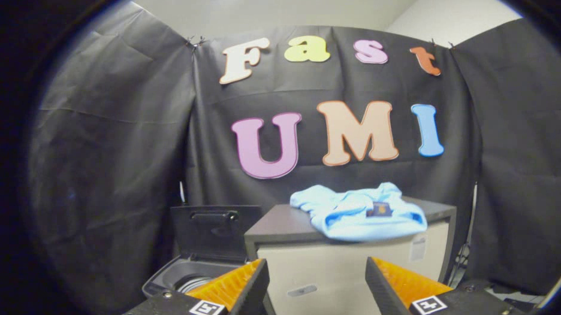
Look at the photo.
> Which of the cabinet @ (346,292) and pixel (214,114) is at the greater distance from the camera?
Pixel (214,114).
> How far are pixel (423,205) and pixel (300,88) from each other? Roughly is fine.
Roughly 72 cm.
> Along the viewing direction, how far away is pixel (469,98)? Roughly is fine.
Roughly 67 cm.
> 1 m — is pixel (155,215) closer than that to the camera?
Yes.
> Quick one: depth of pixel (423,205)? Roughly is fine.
Roughly 31 cm.
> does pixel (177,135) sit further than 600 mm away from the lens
Yes.
